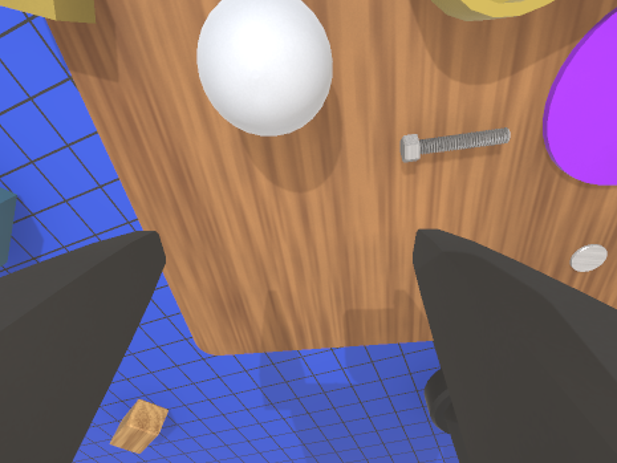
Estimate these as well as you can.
What distance is there between the coin near (588, 258) and the bolt near (450, 142)?
=> Around 13.0 centimetres, point to point.
What's nearer the camera in this picture, the ball near (264, 61) or the bolt near (450, 142)?
=> Should be the ball.
Is it the coaster near (607, 98) or the coin near (588, 258) that's farther from the camera?
=> The coin lies farther out.
Estimate the true distance between the ball near (264, 61) and the block near (139, 426).
=> approx 31.6 centimetres
Which is farther from the spot the photo was taken from, the spot at (139, 178) or the spot at (393, 421)?
=> The spot at (393, 421), I'd say.
Which of the spot at (279, 52) and the block near (139, 426) is the camera farther from?
=> It's the block near (139, 426).
From the camera, how far is the spot at (406, 174)?
=> The spot at (406, 174) sits about 17.4 centimetres away.
Tell me the distance from the viewpoint to the spot at (316, 401).
=> Around 29.1 centimetres.
